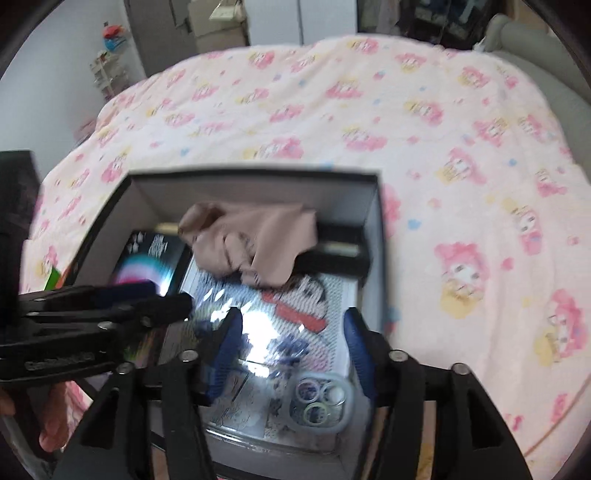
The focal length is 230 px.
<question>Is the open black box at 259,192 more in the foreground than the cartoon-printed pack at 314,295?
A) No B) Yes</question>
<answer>A) No</answer>
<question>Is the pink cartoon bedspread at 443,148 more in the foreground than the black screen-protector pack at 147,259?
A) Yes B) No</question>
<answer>B) No</answer>
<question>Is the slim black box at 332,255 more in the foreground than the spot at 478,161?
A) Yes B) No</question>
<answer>A) Yes</answer>
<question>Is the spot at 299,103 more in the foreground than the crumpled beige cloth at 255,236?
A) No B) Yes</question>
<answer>A) No</answer>
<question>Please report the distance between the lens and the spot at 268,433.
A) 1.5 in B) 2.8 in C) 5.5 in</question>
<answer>C) 5.5 in</answer>
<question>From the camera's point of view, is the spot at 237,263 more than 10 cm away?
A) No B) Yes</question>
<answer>B) Yes</answer>
